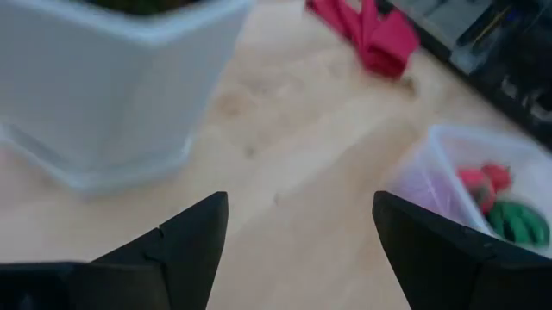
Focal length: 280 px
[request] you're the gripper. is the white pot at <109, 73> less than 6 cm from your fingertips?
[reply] Nope
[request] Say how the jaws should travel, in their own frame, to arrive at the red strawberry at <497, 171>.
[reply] Right 21.5 cm, down 5.6 cm, forward 16.7 cm
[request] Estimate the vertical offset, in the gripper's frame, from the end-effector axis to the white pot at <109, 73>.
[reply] Up 4.9 cm
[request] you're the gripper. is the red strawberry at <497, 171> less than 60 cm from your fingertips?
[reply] Yep
